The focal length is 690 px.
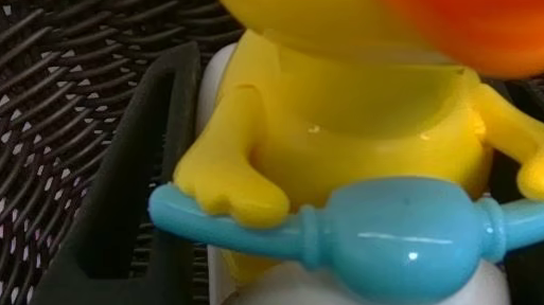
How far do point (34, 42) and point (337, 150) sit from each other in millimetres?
126

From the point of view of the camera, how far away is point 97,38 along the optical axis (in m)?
0.203

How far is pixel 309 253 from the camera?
9.1 centimetres

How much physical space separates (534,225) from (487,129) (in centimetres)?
2.4

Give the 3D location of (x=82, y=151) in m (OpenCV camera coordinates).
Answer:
(-0.063, -0.001, 0.229)

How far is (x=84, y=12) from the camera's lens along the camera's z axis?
19.6 cm

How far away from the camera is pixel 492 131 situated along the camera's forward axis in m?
0.112

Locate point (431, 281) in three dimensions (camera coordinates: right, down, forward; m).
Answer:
(0.020, 0.016, 0.086)

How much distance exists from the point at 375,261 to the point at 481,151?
3.7 cm

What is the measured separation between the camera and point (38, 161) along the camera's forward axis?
219 millimetres

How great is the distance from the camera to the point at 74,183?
23.3cm

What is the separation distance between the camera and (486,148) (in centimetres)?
11.4

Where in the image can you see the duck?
(366, 130)

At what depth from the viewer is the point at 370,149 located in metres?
0.110
